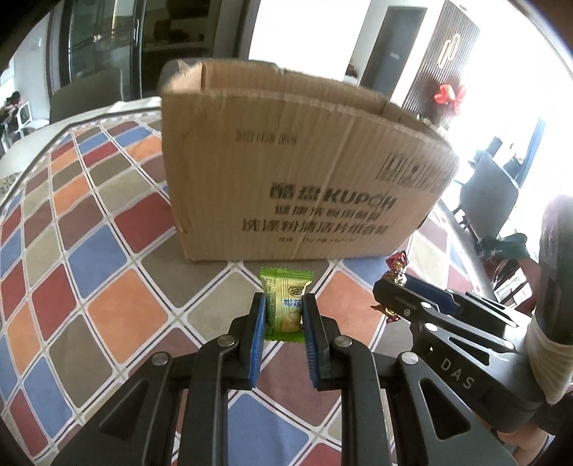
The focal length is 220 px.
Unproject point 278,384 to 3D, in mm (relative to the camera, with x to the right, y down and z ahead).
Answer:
(-4, 110, 148)

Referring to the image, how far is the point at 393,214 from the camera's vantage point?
174 mm

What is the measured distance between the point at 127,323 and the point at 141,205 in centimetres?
14.2

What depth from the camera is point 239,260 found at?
0.657 feet

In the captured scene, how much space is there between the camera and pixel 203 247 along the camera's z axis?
0.176 meters

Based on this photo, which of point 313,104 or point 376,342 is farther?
point 376,342

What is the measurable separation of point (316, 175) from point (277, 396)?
16.3 cm

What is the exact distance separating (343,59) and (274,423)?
5.113ft

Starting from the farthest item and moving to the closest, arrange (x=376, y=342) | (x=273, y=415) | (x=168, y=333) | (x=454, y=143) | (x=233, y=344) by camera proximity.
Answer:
(x=454, y=143) → (x=376, y=342) → (x=168, y=333) → (x=273, y=415) → (x=233, y=344)

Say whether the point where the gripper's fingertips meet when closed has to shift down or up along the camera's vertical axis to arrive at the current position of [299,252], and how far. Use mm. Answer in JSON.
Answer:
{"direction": "up", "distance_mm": 26}

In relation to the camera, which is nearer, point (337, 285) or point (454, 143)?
point (337, 285)

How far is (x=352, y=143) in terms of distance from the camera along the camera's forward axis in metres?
0.113

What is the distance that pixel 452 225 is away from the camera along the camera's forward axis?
1.121 feet

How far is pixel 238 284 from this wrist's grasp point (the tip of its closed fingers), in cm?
7.5

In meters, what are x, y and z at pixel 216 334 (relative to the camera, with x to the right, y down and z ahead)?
(-0.054, 0.074, 0.162)

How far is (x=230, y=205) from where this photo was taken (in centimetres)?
14.1

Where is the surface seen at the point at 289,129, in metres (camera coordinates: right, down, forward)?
(0.003, -0.059, 0.103)

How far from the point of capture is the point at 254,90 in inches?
7.60

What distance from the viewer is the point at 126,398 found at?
0.043 metres

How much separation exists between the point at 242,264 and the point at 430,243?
0.282 metres

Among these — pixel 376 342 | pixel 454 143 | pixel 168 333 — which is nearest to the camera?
pixel 168 333

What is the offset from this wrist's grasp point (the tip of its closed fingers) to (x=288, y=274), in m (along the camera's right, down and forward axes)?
(0.003, -0.017, -0.005)

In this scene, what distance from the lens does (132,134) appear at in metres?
0.314

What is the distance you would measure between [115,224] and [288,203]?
202mm

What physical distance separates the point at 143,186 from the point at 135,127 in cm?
22.5

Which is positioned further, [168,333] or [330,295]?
[330,295]

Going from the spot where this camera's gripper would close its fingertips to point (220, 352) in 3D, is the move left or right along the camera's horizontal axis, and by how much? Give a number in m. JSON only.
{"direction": "left", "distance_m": 0.023}
